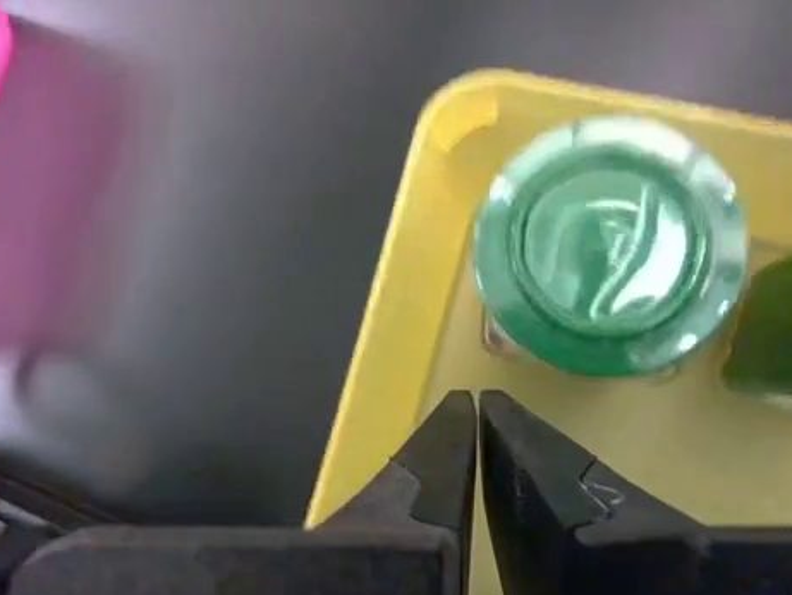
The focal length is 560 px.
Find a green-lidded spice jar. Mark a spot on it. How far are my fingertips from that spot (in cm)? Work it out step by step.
Where the fingertips would meet: pixel (477, 412), depth ≈ 11.0 cm
Green-lidded spice jar: pixel (610, 226), depth ≈ 9.2 cm
Ahead = object depth - fingertip depth = 9.2 - 11.0 = -1.8 cm
Right of the fingertips ≈ 2.0 cm
Down from the fingertips ≈ -3.4 cm
Distance = √(ahead² + right² + down²) = √((-1.8)² + 2.0² + (-3.4)²) = 4.3 cm
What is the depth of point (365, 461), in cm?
16.8
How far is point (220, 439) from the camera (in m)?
0.22
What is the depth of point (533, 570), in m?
0.07
